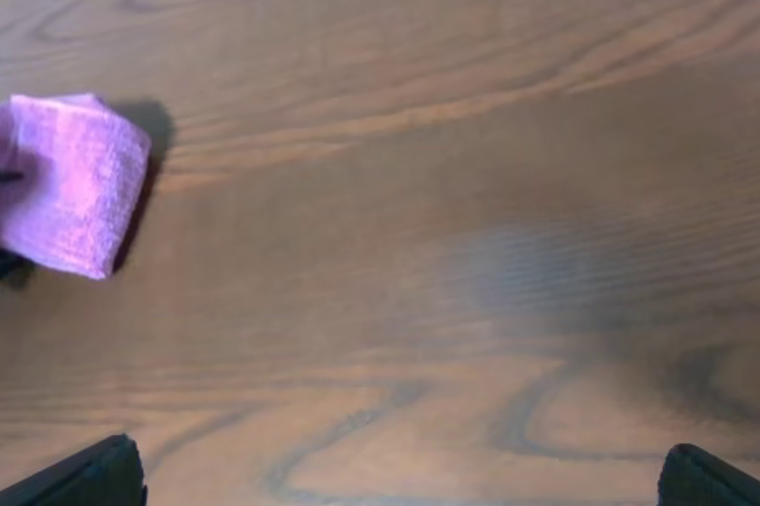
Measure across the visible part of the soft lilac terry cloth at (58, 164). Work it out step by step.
Physical size ~ 13.0 cm
Edge pixels: (23, 253), (86, 94)
Apparent size = sqrt((86 - 23)**2 + (253 - 94)**2) = 171 px
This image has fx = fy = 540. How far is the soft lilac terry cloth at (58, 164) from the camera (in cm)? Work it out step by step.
Distance = focal length * physical size / apparent size = 540 * 13.0 / 171 = 41.1 cm
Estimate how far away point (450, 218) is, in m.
0.343
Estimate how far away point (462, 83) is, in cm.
38.1
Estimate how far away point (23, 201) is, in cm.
40.9
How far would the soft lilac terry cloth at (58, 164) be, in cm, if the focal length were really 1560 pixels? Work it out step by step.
Distance = focal length * physical size / apparent size = 1560 * 13.0 / 171 = 118.6 cm
